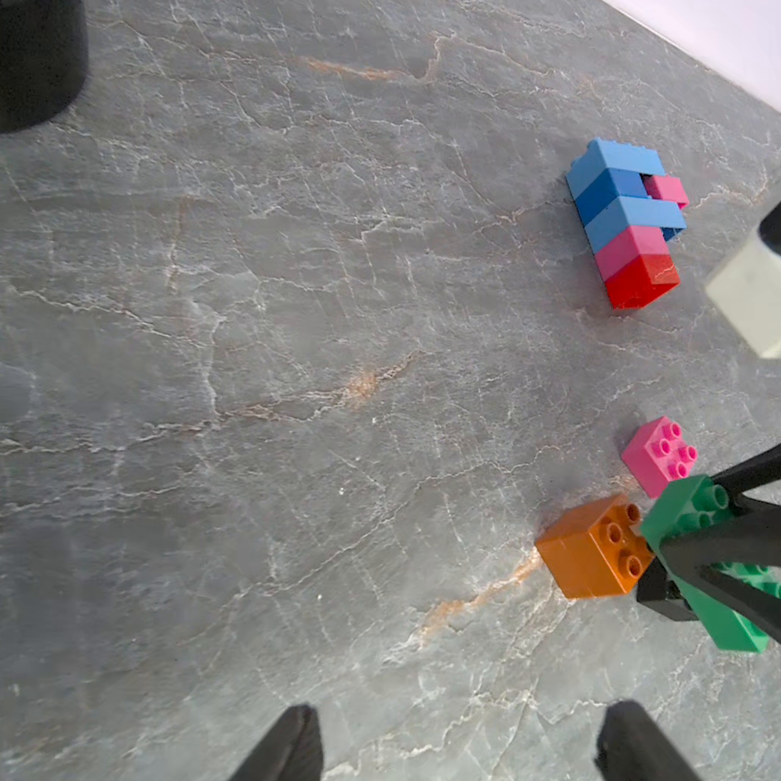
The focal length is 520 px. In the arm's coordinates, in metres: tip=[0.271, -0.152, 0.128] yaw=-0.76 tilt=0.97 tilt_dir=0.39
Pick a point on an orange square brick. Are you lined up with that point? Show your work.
Orange square brick: pixel (593, 552)
Where the gripper would land if it went straight down: (290, 700)
Error right in the picture ≈ 0.116 m
Error up in the picture ≈ 0.054 m
Picture right, in the arm's axes = (cos(yaw), sin(yaw)) = (cos(-0.76), sin(-0.76)) = (0.725, -0.689)
Picture up, in the arm's axes = (-sin(yaw), cos(yaw)) = (0.689, 0.725)
Move = error right × picture right + error up × picture up = 0.116 × (0.725, -0.689) + 0.054 × (0.689, 0.725) = (0.121, -0.041) m
Target = tip + move = (0.271, -0.152) + (0.121, -0.041) = (0.392, -0.193) m
Distance to move = √(0.121² + (-0.041)²) = 0.128 m
Lined up (within 0.02 m)? 0.128 ≥ 0.02, so no
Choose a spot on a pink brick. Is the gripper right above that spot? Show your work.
Pink brick: pixel (660, 458)
Where the gripper would land if it went straight down: (290, 700)
Error right in the picture ≈ 0.190 m
Error up in the picture ≈ 0.112 m
Picture right, in the arm's axes = (cos(yaw), sin(yaw)) = (cos(-0.76), sin(-0.76)) = (0.725, -0.689)
Picture up, in the arm's axes = (-sin(yaw), cos(yaw)) = (0.689, 0.725)
Move = error right × picture right + error up × picture up = 0.190 × (0.725, -0.689) + 0.112 × (0.689, 0.725) = (0.215, -0.050) m
Target = tip + move = (0.271, -0.152) + (0.215, -0.050) = (0.486, -0.202) m
Distance to move = √(0.215² + (-0.050)²) = 0.221 m
Lined up (within 0.02 m)? 0.221 ≥ 0.02, so no
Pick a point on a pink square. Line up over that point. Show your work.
Pink square: pixel (665, 188)
Where the gripper would land if it went straight down: (290, 700)
Error right in the picture ≈ 0.211 m
Error up in the picture ≈ 0.293 m
Picture right, in the arm's axes = (cos(yaw), sin(yaw)) = (cos(-0.76), sin(-0.76)) = (0.725, -0.689)
Picture up, in the arm's axes = (-sin(yaw), cos(yaw)) = (0.689, 0.725)
Move = error right × picture right + error up × picture up = 0.211 × (0.725, -0.689) + 0.293 × (0.689, 0.725) = (0.355, 0.067) m
Target = tip + move = (0.271, -0.152) + (0.355, 0.067) = (0.626, -0.085) m
Distance to move = √(0.355² + 0.067²) = 0.361 m
Lined up before the move (within 0.02 m)? 0.361 ≥ 0.02, so no
